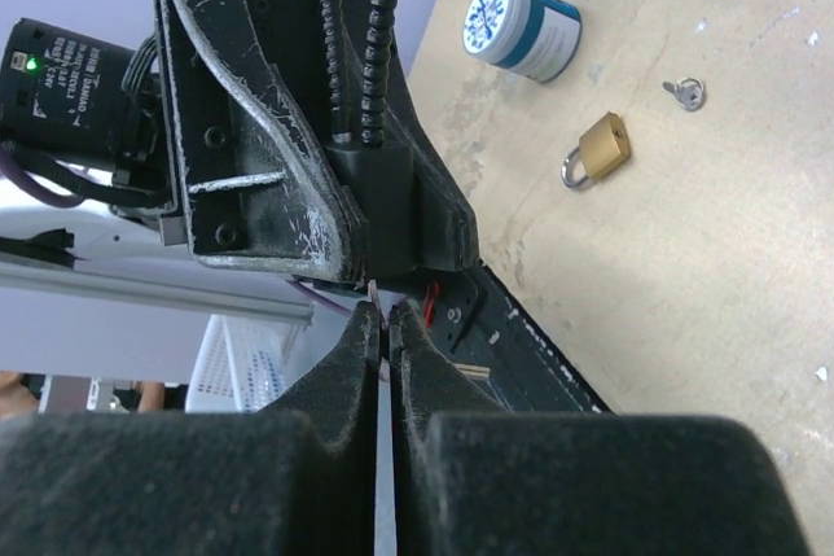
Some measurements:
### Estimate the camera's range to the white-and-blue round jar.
The white-and-blue round jar has a depth from the camera of 0.416 m.

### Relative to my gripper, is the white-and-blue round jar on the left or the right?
To center on the white-and-blue round jar, the arm must translate right.

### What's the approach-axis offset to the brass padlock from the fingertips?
The forward distance from the fingertips along the approach axis to the brass padlock is 0.211 m.

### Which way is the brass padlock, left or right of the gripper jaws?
Relative to the end effector, the brass padlock falls on the right.

